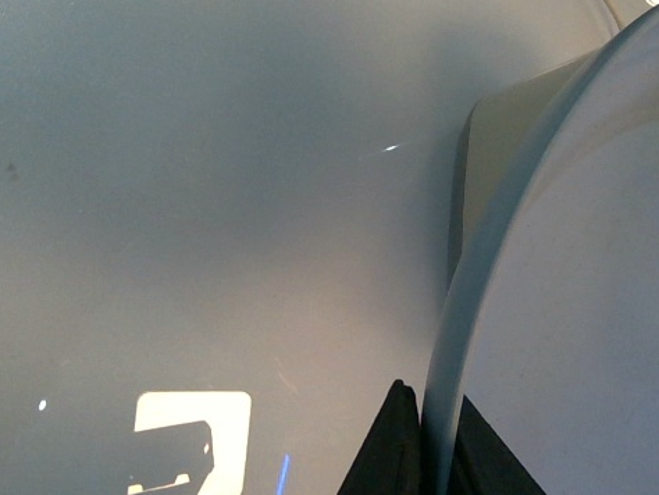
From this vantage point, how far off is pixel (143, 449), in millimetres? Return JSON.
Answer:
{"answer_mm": 364}
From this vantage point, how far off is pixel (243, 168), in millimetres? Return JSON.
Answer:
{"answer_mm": 413}
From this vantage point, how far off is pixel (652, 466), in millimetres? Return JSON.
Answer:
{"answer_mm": 145}
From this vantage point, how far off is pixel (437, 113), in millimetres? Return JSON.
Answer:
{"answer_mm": 493}
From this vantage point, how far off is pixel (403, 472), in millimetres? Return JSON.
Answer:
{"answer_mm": 74}
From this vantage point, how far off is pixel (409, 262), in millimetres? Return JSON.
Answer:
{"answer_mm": 469}
